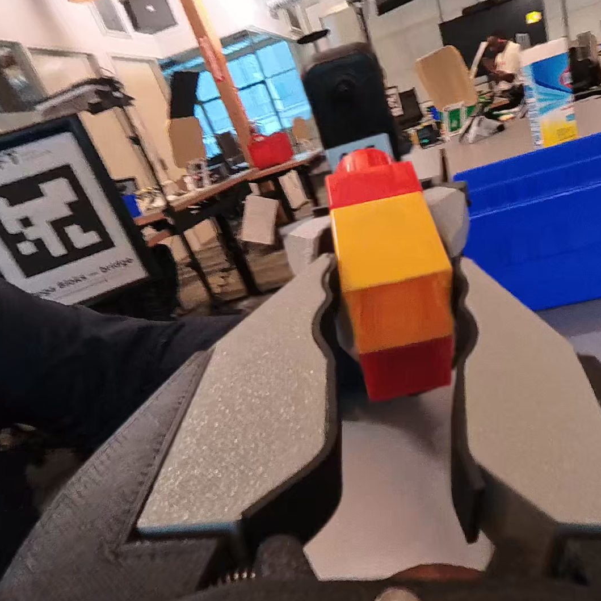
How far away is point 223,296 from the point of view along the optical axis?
3.748 m

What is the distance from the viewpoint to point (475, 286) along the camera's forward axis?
0.108 metres

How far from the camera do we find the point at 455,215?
0.163 m

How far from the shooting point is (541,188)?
491 millimetres

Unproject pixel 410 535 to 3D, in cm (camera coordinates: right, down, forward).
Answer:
(6.0, 12.4, 23.2)

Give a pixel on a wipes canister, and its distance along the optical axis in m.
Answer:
(548, 100), 0.795 m

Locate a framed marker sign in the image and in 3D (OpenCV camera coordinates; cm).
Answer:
(35, 212), at (-41.8, -14.5, 87.7)

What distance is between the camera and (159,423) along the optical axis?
84mm

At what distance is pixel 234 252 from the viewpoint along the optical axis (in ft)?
10.927

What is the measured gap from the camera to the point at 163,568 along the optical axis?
2.46 inches

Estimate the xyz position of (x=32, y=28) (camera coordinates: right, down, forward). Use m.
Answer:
(-2.294, -2.456, 4.787)

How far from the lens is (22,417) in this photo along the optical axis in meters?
0.462

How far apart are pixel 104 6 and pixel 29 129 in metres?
5.656
